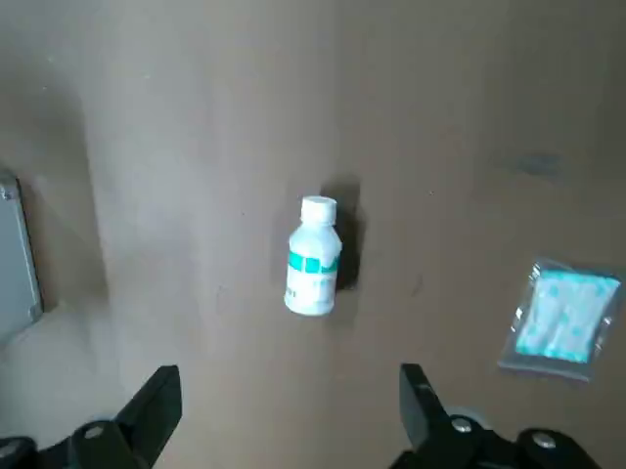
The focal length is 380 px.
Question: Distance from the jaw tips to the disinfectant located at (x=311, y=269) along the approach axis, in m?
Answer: 0.166 m in the pointing direction.

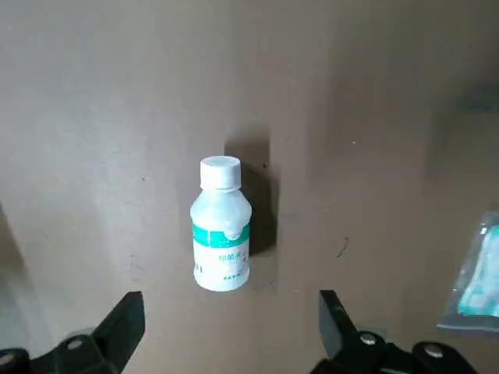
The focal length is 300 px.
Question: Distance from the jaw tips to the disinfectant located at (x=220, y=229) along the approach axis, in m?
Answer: 0.063 m in the pointing direction.

